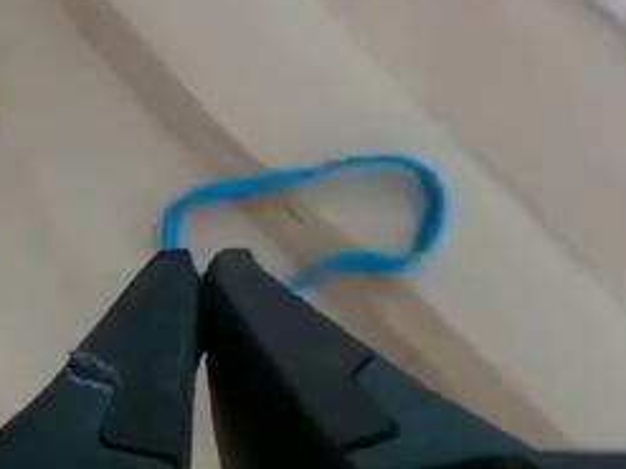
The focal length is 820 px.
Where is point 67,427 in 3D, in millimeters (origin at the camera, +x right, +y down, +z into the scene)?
(-18, 15, 61)

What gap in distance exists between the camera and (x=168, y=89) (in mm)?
225

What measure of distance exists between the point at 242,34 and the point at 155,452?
0.603ft

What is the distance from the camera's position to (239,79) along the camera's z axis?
226 millimetres

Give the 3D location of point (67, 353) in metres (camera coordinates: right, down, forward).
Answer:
(-0.064, 0.031, 0.210)

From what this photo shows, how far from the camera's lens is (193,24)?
0.751 feet

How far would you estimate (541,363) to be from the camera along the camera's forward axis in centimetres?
21.7

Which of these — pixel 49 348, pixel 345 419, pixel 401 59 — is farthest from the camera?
pixel 401 59

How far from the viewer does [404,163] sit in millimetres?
225

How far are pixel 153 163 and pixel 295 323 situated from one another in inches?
5.67

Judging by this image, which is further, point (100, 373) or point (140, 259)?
point (140, 259)

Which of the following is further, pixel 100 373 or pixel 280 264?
pixel 280 264

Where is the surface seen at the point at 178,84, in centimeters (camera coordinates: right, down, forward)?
(-3.7, -4.1, 22.5)

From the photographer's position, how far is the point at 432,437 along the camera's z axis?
0.07 metres

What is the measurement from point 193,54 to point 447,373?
106 millimetres

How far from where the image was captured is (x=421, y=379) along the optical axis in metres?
0.21

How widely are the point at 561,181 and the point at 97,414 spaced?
18.2 cm

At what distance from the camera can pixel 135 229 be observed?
21.7 centimetres

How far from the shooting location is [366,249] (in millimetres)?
220

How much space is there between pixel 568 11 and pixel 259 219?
0.10 meters

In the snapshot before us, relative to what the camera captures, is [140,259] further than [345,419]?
Yes

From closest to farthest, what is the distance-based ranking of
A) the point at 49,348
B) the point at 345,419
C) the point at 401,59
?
the point at 345,419 → the point at 49,348 → the point at 401,59

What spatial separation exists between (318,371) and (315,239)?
0.14m
